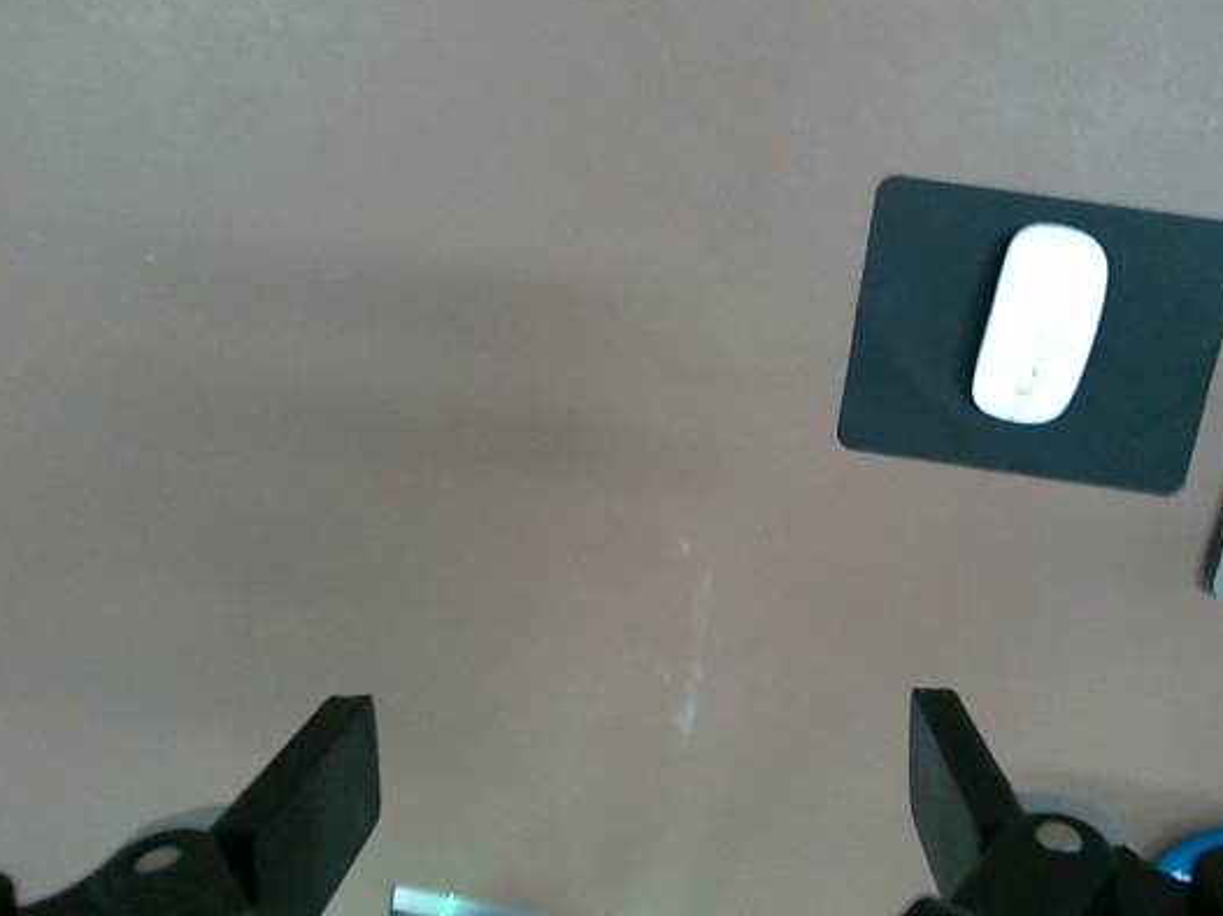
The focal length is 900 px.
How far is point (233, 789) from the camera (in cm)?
63.5
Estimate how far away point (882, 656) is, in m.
0.574
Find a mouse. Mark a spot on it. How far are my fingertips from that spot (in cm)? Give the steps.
Where the fingertips would meet: at (648, 708), depth ≈ 16.4 cm
Mouse: at (1040, 333), depth ≈ 49.6 cm
Forward = object depth - fingertip depth = 49.6 - 16.4 = 33.2 cm
Right of the fingertips ≈ 19.6 cm
Down from the fingertips ≈ -8.1 cm
Straight-line distance = √(forward² + right² + down²) = √(33.2² + 19.6² + (-8.1)²) = 39.4 cm
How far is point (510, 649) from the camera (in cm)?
59.4
